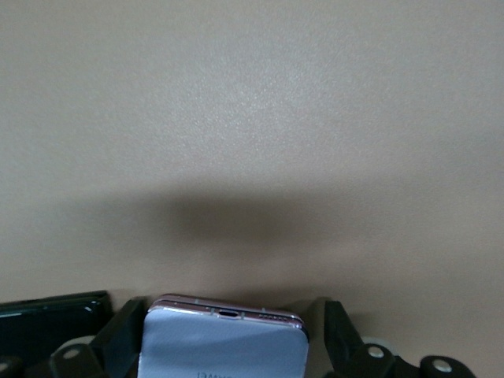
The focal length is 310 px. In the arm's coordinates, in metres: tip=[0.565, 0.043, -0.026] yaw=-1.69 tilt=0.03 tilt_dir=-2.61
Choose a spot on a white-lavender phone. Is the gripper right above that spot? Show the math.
White-lavender phone: at (223, 345)
Going straight down, the gripper lands at: (235, 307)
Error right in the picture ≈ -0.004 m
Error up in the picture ≈ -0.001 m
Picture right, in the arm's axes = (cos(yaw), sin(yaw)) = (cos(-1.69), sin(-1.69)) = (-0.119, -0.993)
Picture up, in the arm's axes = (-sin(yaw), cos(yaw)) = (0.993, -0.119)
Move = error right · picture right + error up · picture up = -0.004 · (-0.119, -0.993) + (-0.001) · (0.993, -0.119) = (-0.001, 0.004) m
Goal = tip + move = (0.565, 0.043) + (-0.001, 0.004) = (0.564, 0.047) m
Length of the move = √((-0.001)² + 0.004²) = 0.004 m
Lined up (within 0.02 m)? 0.004 < 0.02, so yes
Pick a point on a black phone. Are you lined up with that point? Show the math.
Black phone: at (49, 327)
Going straight down, the gripper lands at: (235, 307)
Error right in the picture ≈ -0.083 m
Error up in the picture ≈ 0.005 m, after correcting for the viewing angle (in raw pixels, the point is below the landing spot)
Picture right, in the arm's axes = (cos(yaw), sin(yaw)) = (cos(-1.69), sin(-1.69)) = (-0.119, -0.993)
Picture up, in the arm's axes = (-sin(yaw), cos(yaw)) = (0.993, -0.119)
Move = error right · picture right + error up · picture up = -0.083 · (-0.119, -0.993) + 0.005 · (0.993, -0.119) = (0.015, 0.082) m
Goal = tip + move = (0.565, 0.043) + (0.015, 0.082) = (0.580, 0.125) m
Length of the move = √(0.015² + 0.082²) = 0.083 m
Lined up (within 0.02 m)? 0.083 ≥ 0.02, so no
